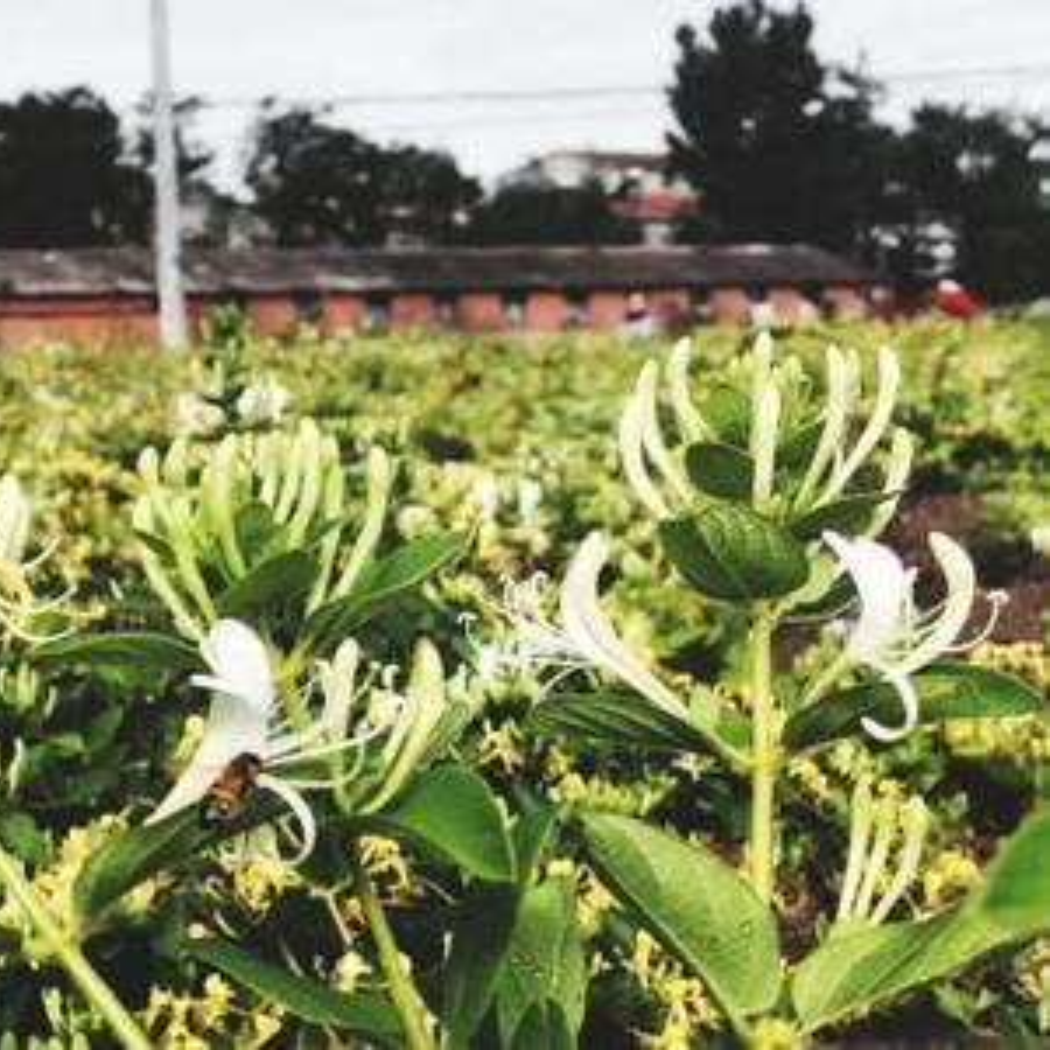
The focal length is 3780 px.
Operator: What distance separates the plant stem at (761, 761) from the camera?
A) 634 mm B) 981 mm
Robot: A) 634 mm
